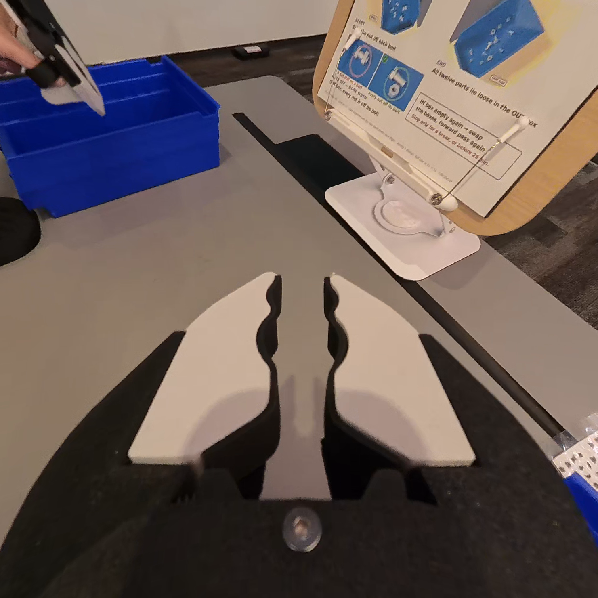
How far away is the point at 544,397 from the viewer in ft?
1.19

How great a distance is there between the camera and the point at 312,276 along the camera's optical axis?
44.5cm

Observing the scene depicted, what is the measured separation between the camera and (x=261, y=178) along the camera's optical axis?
565 millimetres

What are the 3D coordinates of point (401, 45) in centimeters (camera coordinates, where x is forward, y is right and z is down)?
(34.9, 11.0, -27.1)

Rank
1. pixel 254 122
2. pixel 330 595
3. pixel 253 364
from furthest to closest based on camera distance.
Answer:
1. pixel 254 122
2. pixel 253 364
3. pixel 330 595

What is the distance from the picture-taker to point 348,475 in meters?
0.30

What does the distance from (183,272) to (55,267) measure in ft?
0.53

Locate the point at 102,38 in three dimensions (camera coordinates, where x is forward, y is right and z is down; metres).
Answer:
(2.257, -1.331, -1.765)

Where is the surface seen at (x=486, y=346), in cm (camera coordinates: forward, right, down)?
(39.8, 23.3, 5.9)

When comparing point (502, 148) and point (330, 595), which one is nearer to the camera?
point (330, 595)

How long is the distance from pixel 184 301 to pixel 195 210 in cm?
17.1

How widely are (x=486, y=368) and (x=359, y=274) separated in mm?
194

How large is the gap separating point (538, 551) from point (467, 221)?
33.8 cm

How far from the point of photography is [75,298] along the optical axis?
0.40 metres

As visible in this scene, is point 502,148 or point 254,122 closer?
point 502,148

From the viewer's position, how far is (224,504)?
5.1 cm

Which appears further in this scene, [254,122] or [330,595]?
[254,122]

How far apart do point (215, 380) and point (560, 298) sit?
5.750ft

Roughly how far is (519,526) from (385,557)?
0.03m

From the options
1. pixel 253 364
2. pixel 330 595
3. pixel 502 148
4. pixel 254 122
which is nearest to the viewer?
pixel 330 595

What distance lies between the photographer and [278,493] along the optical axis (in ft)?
0.97

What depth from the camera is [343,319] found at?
99 mm

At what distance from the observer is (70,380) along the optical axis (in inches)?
13.59
